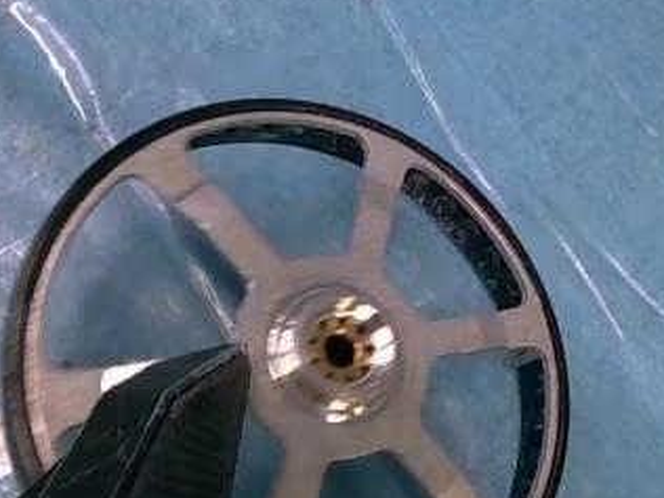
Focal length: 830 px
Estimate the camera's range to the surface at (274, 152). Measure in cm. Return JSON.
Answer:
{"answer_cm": 15.0}
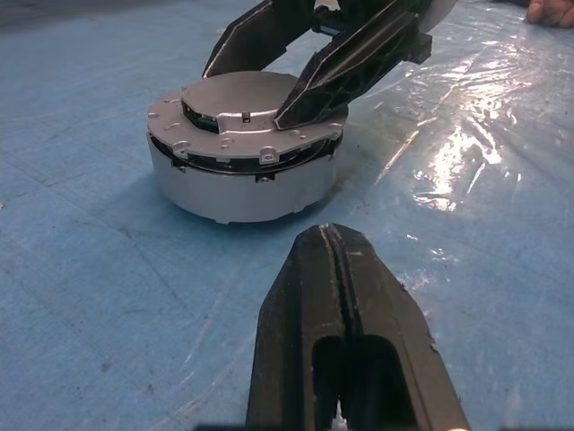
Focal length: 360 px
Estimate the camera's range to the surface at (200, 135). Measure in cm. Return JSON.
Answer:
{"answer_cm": 14.1}
